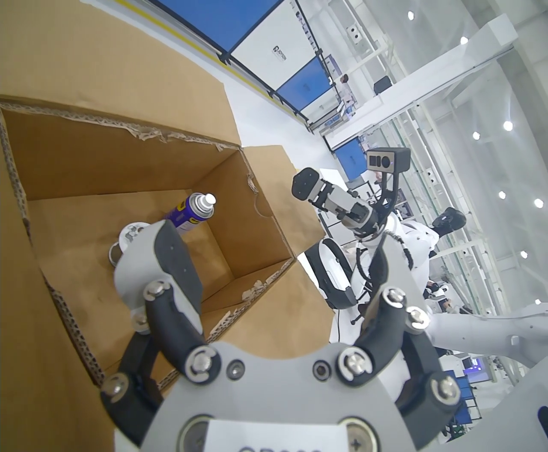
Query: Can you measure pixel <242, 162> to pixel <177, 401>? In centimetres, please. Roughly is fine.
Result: Somewhere around 37 centimetres.
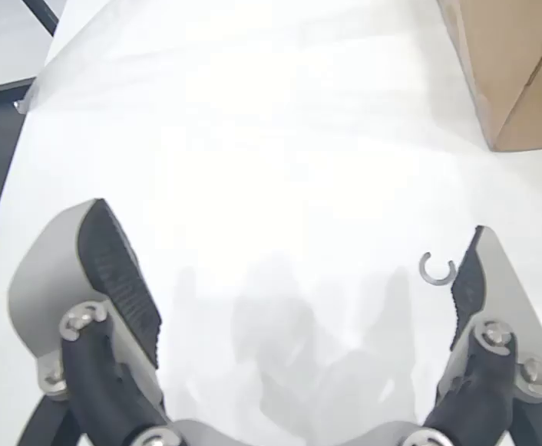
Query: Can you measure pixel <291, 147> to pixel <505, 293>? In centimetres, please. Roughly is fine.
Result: Somewhere around 16 centimetres.
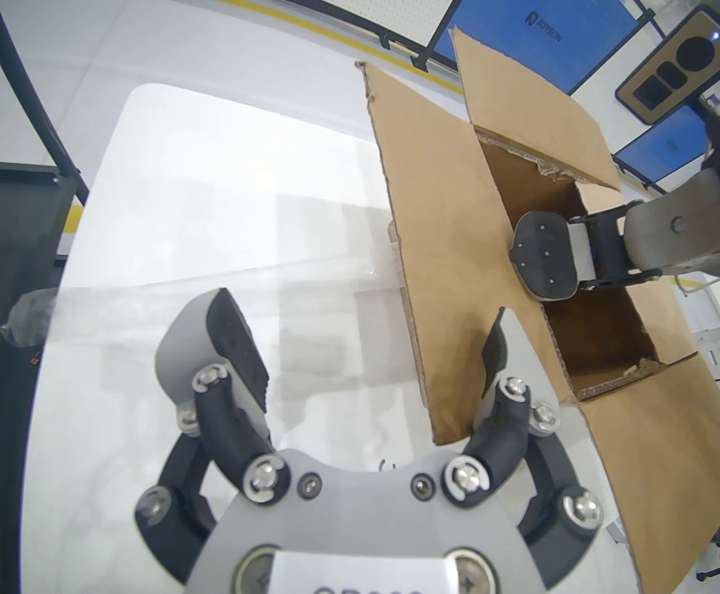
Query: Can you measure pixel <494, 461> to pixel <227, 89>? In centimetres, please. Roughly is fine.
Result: Somewhere around 162 centimetres.
